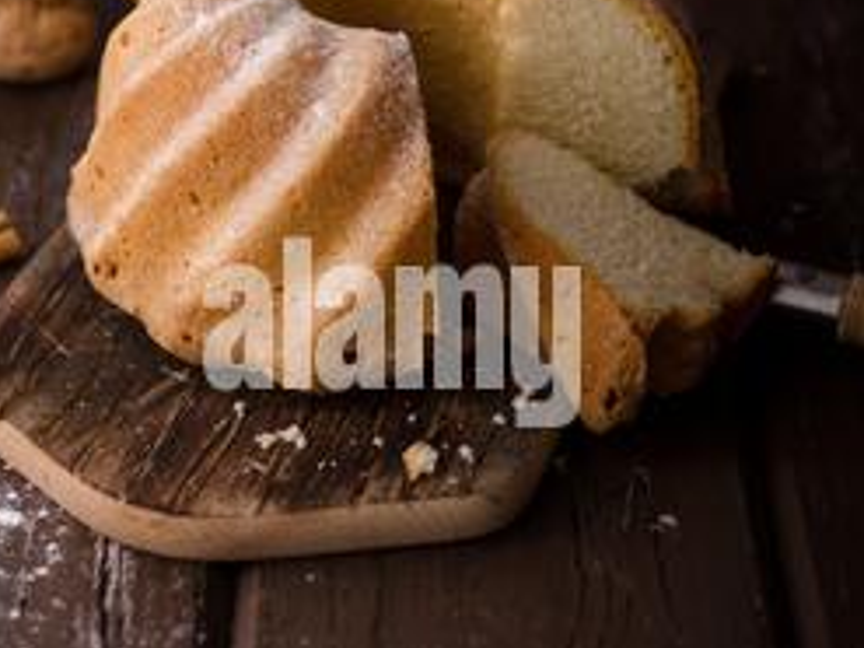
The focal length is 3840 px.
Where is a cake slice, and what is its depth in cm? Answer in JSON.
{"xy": [624, 274], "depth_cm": 123.9}
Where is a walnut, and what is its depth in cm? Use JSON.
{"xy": [29, 26], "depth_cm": 142.8}
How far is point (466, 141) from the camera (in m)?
1.335
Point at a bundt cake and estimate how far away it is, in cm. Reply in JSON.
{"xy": [365, 78], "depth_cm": 122.5}
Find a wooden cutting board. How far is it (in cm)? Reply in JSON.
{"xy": [222, 443], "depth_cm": 122.7}
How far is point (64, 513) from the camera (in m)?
1.218
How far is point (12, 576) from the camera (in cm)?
119.3
